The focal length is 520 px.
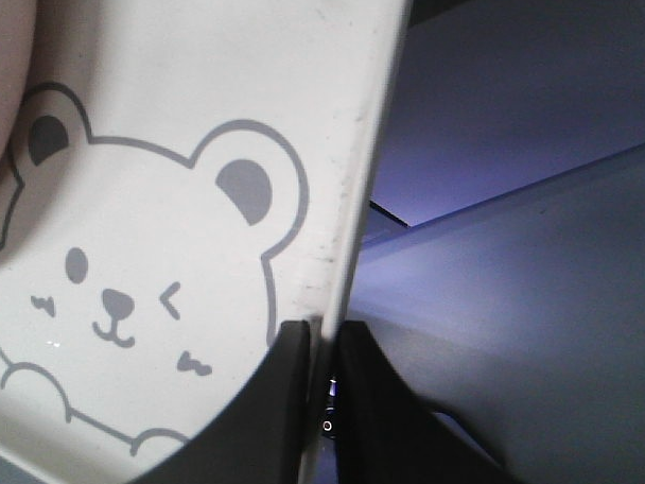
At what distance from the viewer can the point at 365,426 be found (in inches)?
2.98

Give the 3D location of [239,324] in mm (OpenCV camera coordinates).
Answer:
(-21, 21, 131)

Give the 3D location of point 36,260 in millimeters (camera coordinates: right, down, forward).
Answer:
(-84, 5, 155)

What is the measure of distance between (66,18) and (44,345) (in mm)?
93

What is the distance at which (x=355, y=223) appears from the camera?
120 millimetres

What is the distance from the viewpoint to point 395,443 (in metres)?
0.071

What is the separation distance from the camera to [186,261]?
13.5 centimetres

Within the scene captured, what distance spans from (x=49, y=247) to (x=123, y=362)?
0.132 ft

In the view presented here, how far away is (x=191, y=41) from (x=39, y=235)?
0.073m

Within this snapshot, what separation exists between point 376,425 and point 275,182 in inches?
2.63

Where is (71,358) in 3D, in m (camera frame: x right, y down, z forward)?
(-0.072, 0.033, 0.153)

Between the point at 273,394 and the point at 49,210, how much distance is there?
0.339 ft

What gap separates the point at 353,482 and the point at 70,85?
12.9 centimetres

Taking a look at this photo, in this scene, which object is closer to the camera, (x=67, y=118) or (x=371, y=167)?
(x=371, y=167)

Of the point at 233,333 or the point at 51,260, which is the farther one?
the point at 51,260

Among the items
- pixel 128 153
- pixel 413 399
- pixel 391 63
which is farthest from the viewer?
pixel 128 153

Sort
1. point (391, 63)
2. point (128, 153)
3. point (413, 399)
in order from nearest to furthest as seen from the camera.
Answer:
point (413, 399) → point (391, 63) → point (128, 153)

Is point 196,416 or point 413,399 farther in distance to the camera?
point 196,416

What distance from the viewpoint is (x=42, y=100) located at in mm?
149

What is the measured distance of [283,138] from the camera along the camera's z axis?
123mm

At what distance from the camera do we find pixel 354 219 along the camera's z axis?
0.120m

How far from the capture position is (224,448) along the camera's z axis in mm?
69

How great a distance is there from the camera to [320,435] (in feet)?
0.383
